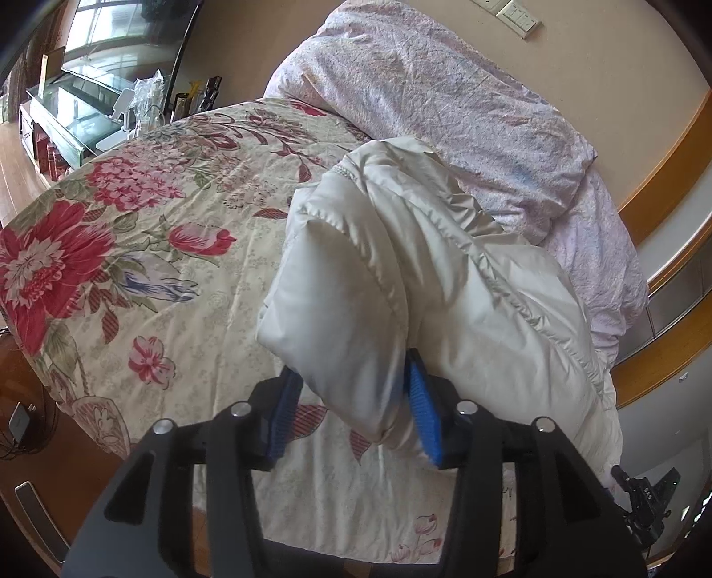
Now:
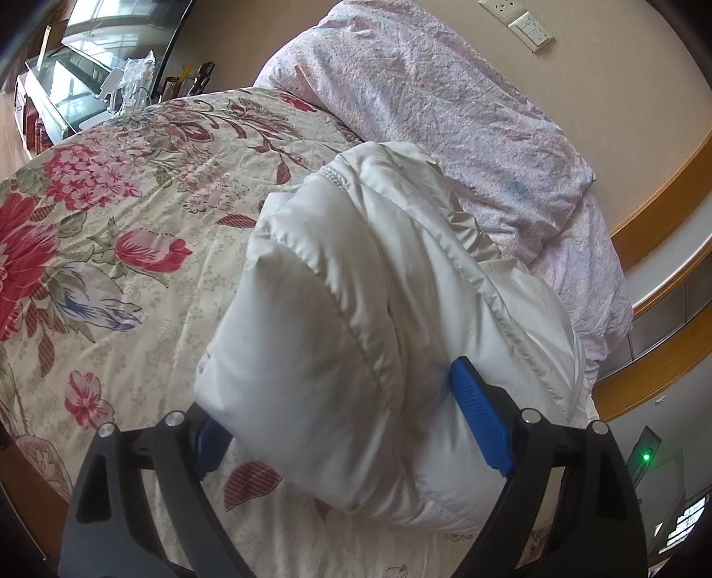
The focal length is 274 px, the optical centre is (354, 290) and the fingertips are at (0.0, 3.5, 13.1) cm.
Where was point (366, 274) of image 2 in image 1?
[375, 235]
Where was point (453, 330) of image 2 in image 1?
[445, 283]
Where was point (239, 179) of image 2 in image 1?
[268, 180]
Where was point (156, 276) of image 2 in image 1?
[208, 259]
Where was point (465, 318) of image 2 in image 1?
[454, 275]
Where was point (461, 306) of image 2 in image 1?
[450, 265]
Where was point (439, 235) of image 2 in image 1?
[430, 211]
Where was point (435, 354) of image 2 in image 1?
[431, 300]
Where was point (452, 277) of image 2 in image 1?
[441, 243]
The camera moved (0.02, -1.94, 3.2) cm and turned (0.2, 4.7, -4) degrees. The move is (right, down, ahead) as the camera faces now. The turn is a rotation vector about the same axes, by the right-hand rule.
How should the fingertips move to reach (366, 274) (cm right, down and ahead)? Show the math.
In image 1: (375, 235)
Lens distortion: small
Corrected for the turn = (375, 235) rotated by (-0.2, -4.7, 4) degrees = (356, 237)
Disparity in y = 237 - 274 = -37 px
Pixels from centre = 237 - 290 = -53 px
Depth = (focal length * move down - pixels from centre * move ahead) / disparity = (274 * (-1.94) - (-53) * 3.2) / (-37) = (-531.56 - (-169.6)) / (-37) = -361.96 / (-37) = 9.8 cm
Right of the camera = (x - centre x) * depth / focal length = (366 - 354) * 9.8 / 274 = 0.4 cm
Down from the camera = (y - centre y) * depth / focal length = (274 - 290) * 9.8 / 274 = -0.6 cm
From the fingertips = (right, down, depth) - fingertips = (0.4, -0.6, 9.8) - (0.0, 3.5, 13.1) = (0.4, -4.1, -3.3) cm
Between the fingers? no
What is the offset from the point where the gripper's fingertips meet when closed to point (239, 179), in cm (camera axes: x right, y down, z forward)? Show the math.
In image 1: (268, 180)
Lens distortion: too large to triangulate
Depth by eye ~ 19.4 cm
Right of the camera ~ -9.3 cm
Down from the camera ~ -8.9 cm
From the fingertips = (right, down, depth) - fingertips = (-9.3, -8.9, 19.4) - (0.0, 3.5, 13.1) = (-9.3, -12.4, 6.3) cm
Between the fingers? no
